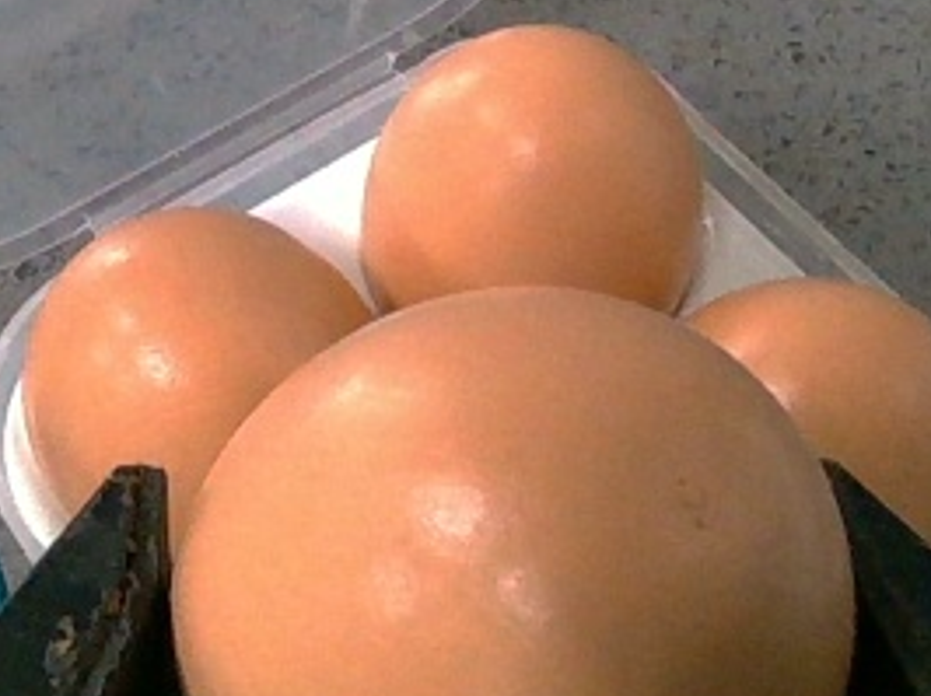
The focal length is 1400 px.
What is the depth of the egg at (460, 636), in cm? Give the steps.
Actual size ≈ 3.9 cm
Edges: (176, 636), (852, 636)
Size in the image = 852 - 176 = 676 px
Depth = focal length × actual size / size in the image = 1400 × 3.9 / 676 = 8.1 cm
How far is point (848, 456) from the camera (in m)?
0.132
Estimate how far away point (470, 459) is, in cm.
7.9
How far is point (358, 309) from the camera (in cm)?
15.7
